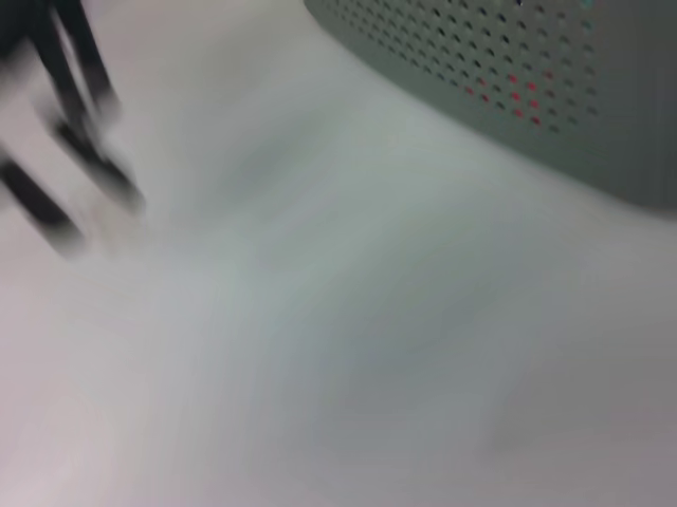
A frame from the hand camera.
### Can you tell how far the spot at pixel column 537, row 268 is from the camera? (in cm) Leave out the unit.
28.9

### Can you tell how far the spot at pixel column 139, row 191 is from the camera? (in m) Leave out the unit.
0.430

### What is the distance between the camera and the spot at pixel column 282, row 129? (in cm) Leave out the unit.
41.0

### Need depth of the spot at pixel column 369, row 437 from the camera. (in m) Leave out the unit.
0.274

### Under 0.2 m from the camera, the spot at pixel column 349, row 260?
no

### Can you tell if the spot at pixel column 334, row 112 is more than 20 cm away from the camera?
yes

